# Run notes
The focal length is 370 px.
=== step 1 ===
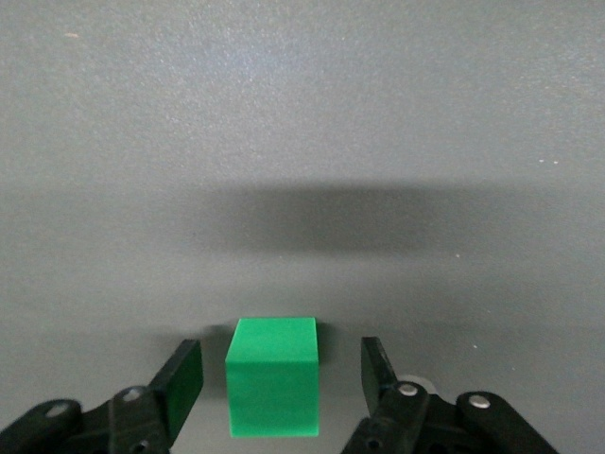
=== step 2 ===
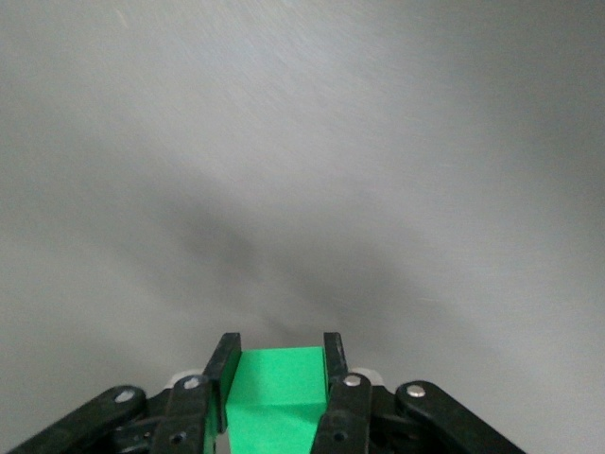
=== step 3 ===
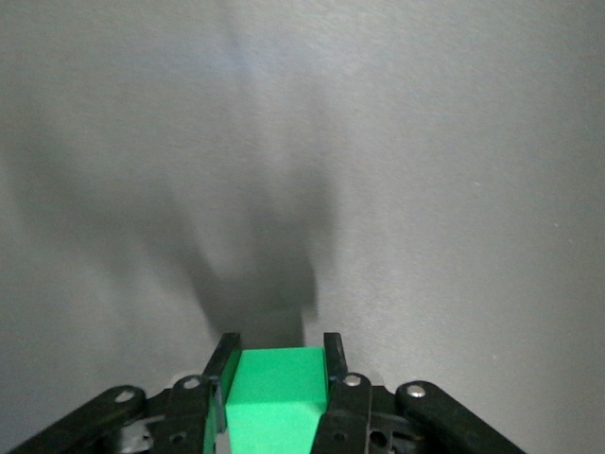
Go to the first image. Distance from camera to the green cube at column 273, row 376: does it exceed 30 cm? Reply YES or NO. NO
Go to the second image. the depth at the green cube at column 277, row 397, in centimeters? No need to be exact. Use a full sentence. From where the picture was taken, the green cube at column 277, row 397 is about 12 cm away.
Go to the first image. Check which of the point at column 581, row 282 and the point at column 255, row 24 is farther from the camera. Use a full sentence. When the point at column 581, row 282 and the point at column 255, row 24 are compared by camera distance, the farther is the point at column 581, row 282.
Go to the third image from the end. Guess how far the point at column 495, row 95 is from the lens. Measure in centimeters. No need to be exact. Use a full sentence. The point at column 495, row 95 lies at roughly 14 cm from the camera.
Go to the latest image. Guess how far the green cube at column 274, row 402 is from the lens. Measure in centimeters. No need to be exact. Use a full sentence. The camera sees the green cube at column 274, row 402 at a depth of 12 cm.
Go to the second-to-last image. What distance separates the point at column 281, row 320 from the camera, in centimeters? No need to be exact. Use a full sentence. The distance between the lens and the point at column 281, row 320 is 22 cm.
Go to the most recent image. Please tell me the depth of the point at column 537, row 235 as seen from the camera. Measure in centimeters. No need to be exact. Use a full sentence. Measured from the camera, the point at column 537, row 235 is 17 cm away.
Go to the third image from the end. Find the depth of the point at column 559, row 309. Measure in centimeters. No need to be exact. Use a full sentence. The estimated depth of the point at column 559, row 309 from the camera is 16 cm.
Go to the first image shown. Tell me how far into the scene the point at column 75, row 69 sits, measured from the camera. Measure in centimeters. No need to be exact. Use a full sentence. The distance between the lens and the point at column 75, row 69 is 14 cm.
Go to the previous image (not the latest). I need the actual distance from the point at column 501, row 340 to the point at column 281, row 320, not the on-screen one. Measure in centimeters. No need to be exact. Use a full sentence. The actual distance between the point at column 501, row 340 and the point at column 281, row 320 is close to 14 cm.
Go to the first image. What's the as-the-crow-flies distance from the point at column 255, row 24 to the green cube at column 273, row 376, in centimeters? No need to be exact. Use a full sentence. From the point at column 255, row 24 to the green cube at column 273, row 376 it is 13 cm.
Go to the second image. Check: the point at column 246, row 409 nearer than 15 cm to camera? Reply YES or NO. YES
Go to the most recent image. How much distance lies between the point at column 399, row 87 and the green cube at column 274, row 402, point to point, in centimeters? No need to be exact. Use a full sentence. The distance separating the point at column 399, row 87 and the green cube at column 274, row 402 is roughly 13 cm.
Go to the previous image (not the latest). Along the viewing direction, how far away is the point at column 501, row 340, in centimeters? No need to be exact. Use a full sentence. The distance from the camera to the point at column 501, row 340 is 22 cm.
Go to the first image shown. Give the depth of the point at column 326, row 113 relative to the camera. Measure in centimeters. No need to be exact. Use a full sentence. By my estimate, the point at column 326, row 113 is 14 cm from the camera.
